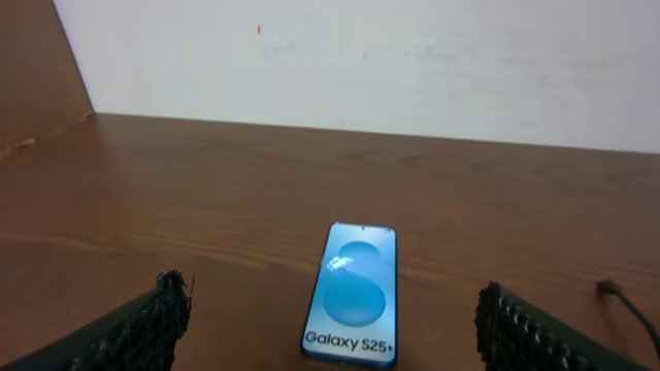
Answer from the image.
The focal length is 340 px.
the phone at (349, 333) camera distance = 263 mm.
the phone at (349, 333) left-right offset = 14 mm to the right.
